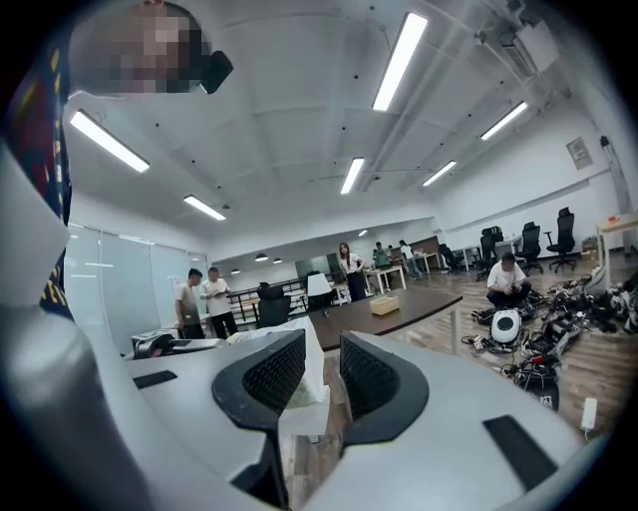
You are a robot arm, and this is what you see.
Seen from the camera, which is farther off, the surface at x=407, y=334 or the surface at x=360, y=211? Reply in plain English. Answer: Between the surface at x=407, y=334 and the surface at x=360, y=211, the greater distance from the camera belongs to the surface at x=360, y=211.
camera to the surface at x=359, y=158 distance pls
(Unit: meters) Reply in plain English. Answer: The surface at x=359, y=158 sits 2.2 m from the camera.
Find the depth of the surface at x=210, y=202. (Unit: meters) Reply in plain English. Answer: Looking through the camera, the surface at x=210, y=202 is about 3.3 m away.
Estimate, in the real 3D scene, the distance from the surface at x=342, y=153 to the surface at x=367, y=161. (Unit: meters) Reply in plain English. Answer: The distance from the surface at x=342, y=153 to the surface at x=367, y=161 is 0.8 m.
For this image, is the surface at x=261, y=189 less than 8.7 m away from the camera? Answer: yes
